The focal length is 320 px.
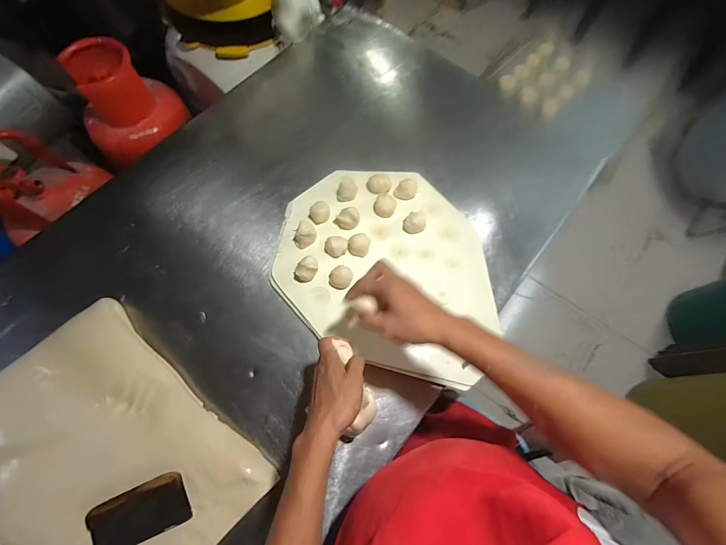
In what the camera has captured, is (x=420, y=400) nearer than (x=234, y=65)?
Yes

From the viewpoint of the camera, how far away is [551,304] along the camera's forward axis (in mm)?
1483

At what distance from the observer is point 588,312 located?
1.420 meters

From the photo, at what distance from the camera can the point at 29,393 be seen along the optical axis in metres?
0.548

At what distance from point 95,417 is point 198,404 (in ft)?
0.537

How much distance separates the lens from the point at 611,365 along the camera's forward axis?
138.1 centimetres

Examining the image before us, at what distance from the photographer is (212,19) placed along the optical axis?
3.054 feet

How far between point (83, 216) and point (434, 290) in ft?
2.453

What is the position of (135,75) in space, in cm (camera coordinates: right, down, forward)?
(-67.8, -58.6, 95.6)

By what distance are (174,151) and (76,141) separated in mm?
729

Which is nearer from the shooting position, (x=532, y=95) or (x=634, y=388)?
(x=532, y=95)

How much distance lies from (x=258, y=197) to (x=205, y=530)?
61.8cm

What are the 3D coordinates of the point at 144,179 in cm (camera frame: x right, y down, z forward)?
(-49.6, -21.1, 72.9)

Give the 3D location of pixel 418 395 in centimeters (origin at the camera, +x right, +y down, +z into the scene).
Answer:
(11.2, 24.8, 64.4)

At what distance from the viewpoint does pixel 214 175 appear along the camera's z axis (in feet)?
2.450

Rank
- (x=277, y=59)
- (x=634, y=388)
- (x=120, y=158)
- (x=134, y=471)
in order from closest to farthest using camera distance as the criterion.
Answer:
(x=134, y=471) < (x=277, y=59) < (x=120, y=158) < (x=634, y=388)

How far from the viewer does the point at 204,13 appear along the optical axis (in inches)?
36.51

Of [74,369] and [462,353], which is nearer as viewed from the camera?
[462,353]

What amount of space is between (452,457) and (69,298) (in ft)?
2.816

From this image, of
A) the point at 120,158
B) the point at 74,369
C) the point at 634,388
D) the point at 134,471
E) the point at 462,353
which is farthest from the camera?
the point at 634,388

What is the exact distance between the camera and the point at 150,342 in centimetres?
61.9

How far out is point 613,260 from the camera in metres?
1.591

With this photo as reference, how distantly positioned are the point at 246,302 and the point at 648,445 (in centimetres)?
62.7
